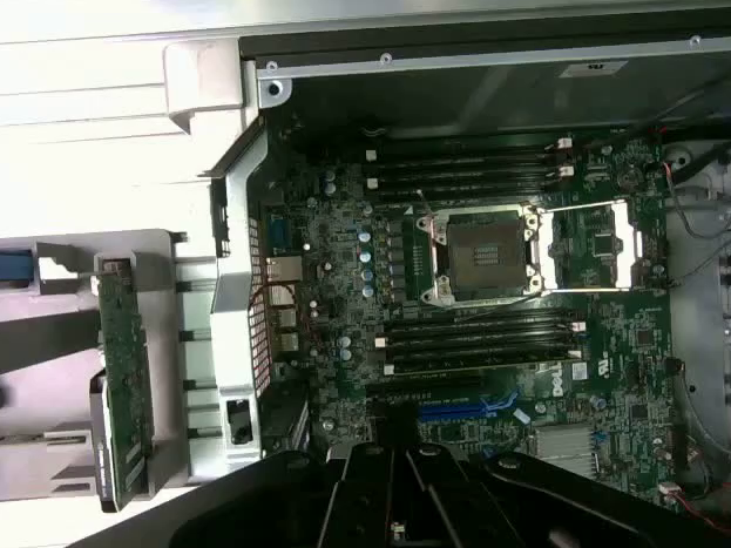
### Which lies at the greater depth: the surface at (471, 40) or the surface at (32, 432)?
surface at (32, 432)

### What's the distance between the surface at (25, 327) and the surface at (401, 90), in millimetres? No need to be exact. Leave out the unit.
267

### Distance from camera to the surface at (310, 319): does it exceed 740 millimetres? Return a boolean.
false

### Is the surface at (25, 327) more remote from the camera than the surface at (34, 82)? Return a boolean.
false

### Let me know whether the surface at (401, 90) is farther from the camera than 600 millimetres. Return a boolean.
false

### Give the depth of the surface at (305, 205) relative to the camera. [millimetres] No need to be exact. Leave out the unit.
351

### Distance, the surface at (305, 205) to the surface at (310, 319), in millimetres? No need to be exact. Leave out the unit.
86

